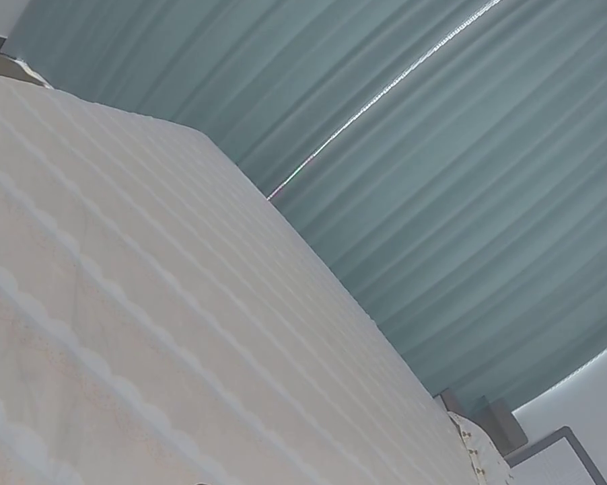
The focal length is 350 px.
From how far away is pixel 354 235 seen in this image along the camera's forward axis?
5.110ft

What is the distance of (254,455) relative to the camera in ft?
0.836

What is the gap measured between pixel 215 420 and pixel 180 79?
1580 millimetres

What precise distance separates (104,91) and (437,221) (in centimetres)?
161.6

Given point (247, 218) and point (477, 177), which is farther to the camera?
point (477, 177)

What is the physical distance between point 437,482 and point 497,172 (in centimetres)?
126.4

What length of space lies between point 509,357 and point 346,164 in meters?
1.247

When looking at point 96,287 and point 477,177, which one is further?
point 477,177

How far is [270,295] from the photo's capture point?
1.834 ft

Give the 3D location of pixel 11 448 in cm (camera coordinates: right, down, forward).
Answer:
(-13.9, 9.2, 10.9)

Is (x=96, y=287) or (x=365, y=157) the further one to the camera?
(x=365, y=157)

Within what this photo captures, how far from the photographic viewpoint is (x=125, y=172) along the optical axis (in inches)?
18.01

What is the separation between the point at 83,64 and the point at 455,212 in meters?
1.838

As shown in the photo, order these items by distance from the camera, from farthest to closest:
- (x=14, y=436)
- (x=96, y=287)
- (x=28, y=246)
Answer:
1. (x=96, y=287)
2. (x=28, y=246)
3. (x=14, y=436)

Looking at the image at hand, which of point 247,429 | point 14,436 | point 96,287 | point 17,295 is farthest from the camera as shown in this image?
point 247,429

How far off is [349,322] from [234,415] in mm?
682

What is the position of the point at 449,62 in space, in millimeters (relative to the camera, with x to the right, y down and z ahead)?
(605, -747, 1394)

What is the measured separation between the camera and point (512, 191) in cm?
146.7

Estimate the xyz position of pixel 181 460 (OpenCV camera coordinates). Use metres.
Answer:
(-0.079, 0.144, 0.192)

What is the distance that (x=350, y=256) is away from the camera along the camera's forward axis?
1577 mm

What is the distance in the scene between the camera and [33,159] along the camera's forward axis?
11.71 inches

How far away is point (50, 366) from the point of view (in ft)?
0.533

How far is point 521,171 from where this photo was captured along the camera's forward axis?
1.444 metres
